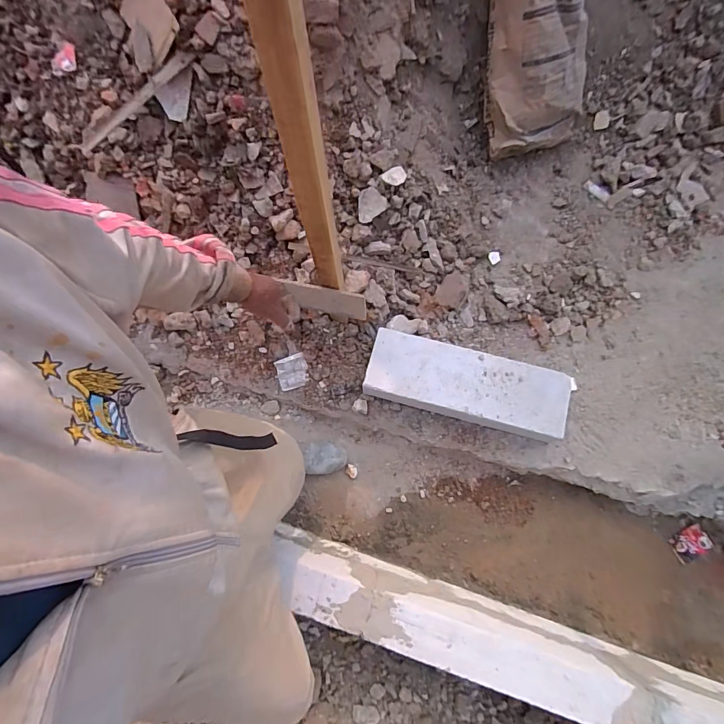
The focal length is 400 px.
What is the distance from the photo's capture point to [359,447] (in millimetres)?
1401

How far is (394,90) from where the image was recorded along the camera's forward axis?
4.404 feet

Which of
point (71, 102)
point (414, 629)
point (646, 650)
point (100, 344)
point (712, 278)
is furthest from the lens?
point (712, 278)

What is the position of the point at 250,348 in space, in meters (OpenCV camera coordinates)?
(-0.381, -0.043, 1.394)

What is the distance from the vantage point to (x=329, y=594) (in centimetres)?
88.5

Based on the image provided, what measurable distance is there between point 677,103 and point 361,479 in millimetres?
1919

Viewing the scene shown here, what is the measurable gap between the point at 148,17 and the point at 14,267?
1.347 metres

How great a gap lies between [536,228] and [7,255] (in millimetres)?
1639

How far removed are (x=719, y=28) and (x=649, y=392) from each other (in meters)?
1.478

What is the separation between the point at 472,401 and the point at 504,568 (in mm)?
539

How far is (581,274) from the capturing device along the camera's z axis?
1.397 metres

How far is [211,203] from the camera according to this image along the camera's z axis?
1.269 m

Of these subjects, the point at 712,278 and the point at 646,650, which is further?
the point at 712,278

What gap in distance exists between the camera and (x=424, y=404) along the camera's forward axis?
4.147 ft

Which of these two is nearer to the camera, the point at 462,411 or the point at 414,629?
the point at 414,629

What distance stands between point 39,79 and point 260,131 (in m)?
0.717

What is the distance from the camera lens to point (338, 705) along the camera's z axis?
99.8 cm

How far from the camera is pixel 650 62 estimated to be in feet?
5.413

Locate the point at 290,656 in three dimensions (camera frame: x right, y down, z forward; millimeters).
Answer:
(-124, 513, 683)

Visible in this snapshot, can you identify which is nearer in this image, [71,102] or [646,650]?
[646,650]

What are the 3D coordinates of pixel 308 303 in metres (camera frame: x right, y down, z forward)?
(-0.151, -0.165, 1.166)

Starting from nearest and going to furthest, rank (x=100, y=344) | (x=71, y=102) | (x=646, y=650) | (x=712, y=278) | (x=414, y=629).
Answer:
(x=100, y=344) → (x=414, y=629) → (x=646, y=650) → (x=71, y=102) → (x=712, y=278)

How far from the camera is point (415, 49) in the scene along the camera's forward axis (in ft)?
4.513
